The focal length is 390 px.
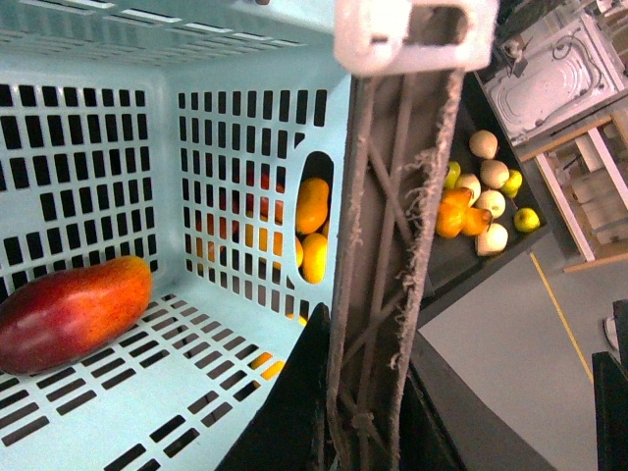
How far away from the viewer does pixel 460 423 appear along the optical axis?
0.061m

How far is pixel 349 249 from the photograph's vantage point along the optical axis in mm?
64

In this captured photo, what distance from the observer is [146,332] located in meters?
0.315

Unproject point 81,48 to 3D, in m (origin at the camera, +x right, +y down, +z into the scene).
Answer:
(-0.140, -0.117, 0.234)

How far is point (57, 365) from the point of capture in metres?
0.270

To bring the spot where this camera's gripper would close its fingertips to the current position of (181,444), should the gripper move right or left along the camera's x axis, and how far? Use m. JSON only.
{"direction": "left", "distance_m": 0.090}

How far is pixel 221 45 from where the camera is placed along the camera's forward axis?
23.3 centimetres

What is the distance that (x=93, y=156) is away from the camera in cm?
29.7

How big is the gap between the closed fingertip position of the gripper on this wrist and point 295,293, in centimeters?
20.9

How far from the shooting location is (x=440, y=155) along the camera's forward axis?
6.3 centimetres

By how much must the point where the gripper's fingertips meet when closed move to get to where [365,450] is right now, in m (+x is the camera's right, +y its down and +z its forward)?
(-0.001, 0.020, -0.031)

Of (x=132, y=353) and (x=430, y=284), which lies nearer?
(x=132, y=353)

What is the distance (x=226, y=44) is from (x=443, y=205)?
2.346ft

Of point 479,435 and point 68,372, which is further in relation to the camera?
point 68,372

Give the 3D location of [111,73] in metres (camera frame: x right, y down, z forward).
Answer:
(-0.150, -0.125, 0.289)

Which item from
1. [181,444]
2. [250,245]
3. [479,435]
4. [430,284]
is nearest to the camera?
[479,435]

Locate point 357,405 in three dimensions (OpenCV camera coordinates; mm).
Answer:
(8, 30, 70)

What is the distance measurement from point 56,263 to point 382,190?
1.026 feet

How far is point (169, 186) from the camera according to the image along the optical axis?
350 millimetres

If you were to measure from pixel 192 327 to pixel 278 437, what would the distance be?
0.287 m

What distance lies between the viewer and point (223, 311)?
34.4 centimetres

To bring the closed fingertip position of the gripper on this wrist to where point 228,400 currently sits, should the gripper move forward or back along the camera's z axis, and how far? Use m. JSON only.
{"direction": "forward", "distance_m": 0.162}

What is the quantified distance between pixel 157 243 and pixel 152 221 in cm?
2.2

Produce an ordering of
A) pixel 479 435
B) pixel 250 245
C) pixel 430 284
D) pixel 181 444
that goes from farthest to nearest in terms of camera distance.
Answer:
pixel 430 284 > pixel 250 245 > pixel 181 444 > pixel 479 435

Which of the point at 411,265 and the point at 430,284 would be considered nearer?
the point at 411,265

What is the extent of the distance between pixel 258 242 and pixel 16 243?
171 mm

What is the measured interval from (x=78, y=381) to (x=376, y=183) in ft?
0.937
